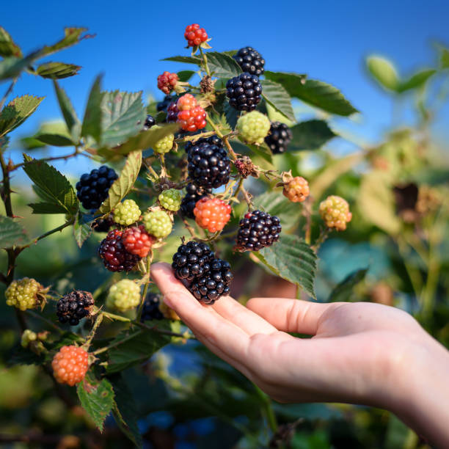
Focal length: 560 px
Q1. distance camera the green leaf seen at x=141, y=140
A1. Roughly 27.4 cm.

